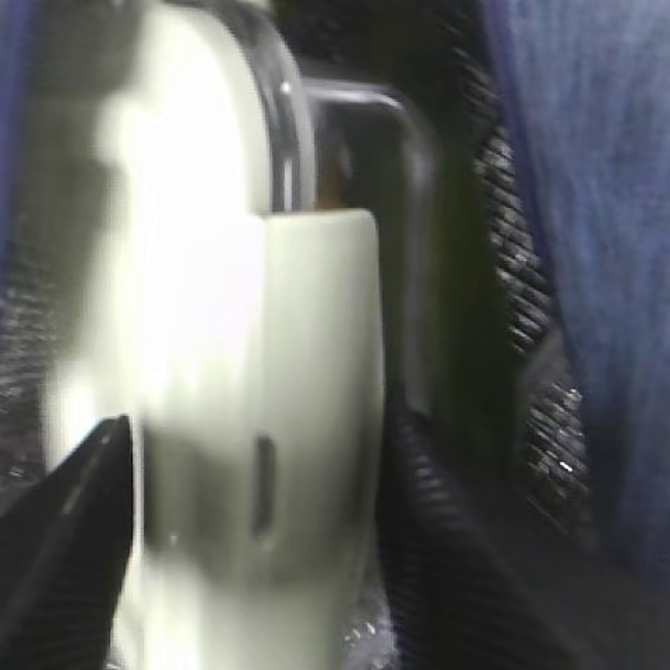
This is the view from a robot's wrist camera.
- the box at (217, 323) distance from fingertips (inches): 1.2
